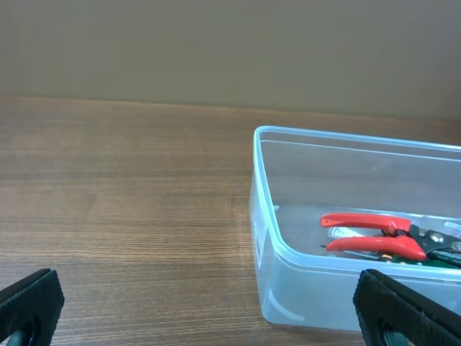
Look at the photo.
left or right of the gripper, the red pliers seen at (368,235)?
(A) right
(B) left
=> A
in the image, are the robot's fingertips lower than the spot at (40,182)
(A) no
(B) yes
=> B
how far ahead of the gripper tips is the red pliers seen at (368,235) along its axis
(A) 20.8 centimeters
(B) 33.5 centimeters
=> A
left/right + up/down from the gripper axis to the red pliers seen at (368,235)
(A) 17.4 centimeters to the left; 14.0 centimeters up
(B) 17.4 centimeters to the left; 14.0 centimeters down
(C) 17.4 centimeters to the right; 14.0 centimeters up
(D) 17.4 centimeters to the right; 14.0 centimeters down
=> D
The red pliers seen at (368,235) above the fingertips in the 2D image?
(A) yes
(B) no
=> A
